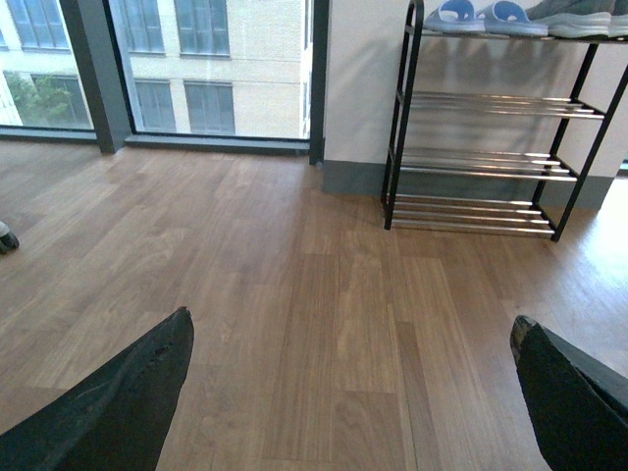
30 cm — is the spot at pixel <600, 24> closer than that to the camera?
1. Yes
2. No
2
Determine whether the spot at pixel <18, 228> is positioned at a distance of less than 50 cm from the camera.
1. No
2. Yes
1
What's the range from the camera to the spot at pixel <101, 105>?
1. 66.0 cm
2. 105.1 cm
3. 41.5 cm
4. 167.2 cm
4
Is the spot at pixel <575, 439> or is the spot at pixel <19, 373> the farther one from the camera?
1. the spot at pixel <19, 373>
2. the spot at pixel <575, 439>
1
